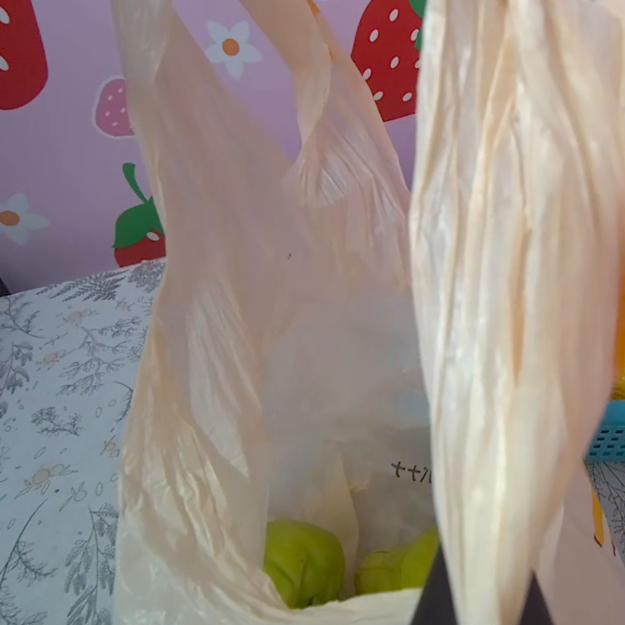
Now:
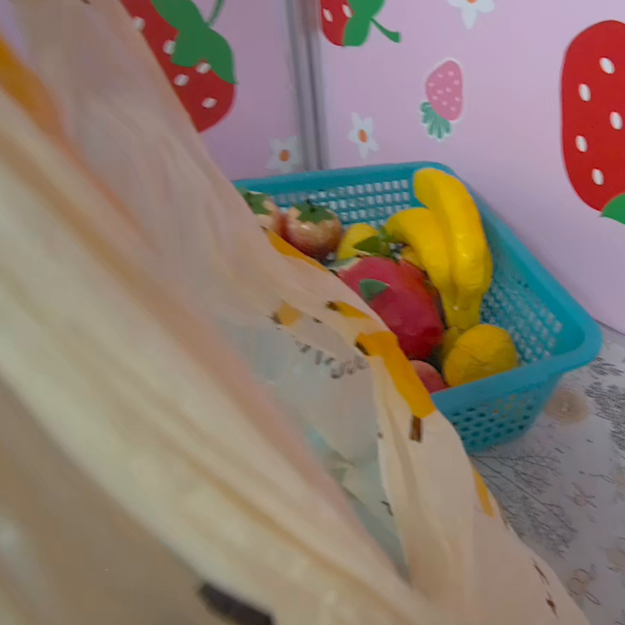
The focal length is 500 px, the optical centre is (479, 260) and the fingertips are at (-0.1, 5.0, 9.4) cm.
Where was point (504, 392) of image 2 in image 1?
out of view
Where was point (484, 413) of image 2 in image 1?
[621, 432]
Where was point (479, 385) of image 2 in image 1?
[621, 406]
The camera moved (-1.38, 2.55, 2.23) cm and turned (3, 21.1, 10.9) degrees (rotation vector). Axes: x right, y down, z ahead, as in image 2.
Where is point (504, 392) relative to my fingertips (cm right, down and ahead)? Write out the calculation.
Same point in image 1: out of view, so can't triangulate
Depth by eye ≈ 30.8 cm
Right of the camera ≈ 1.5 cm
Down from the camera ≈ 7.6 cm
From the fingertips = (right, down, depth) - fingertips = (1.5, 7.6, 30.8) - (-0.1, 5.0, 9.4) = (1.6, 2.6, 21.4) cm
If I closed now, would that point be between the fingertips? no
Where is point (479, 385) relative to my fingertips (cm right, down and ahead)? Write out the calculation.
Same point in image 1: (621, 406)
Lens distortion: small
Without the rotation = (621, 406) rotated by (-3, -21.1, -10.9) degrees = (461, 416)
Parallax in y = 416 - 385 = 31 px
Pixels from centre = 416 - 260 = 156 px
Depth = (focal length * move down - pixels from centre * move ahead) / parallax = (500 * 2.55 - 156 * 2.23) / 31 = (1275 - 347.88) / 31 = 927.12 / 31 = 29.9 cm
Right of the camera ≈ 0.0 cm
Down from the camera ≈ 7.1 cm
From the fingertips = (right, down, depth) - fingertips = (0.0, 7.1, 29.9) - (-0.1, 5.0, 9.4) = (0.1, 2.1, 20.5) cm
If I closed now, would that point be between the fingertips? no
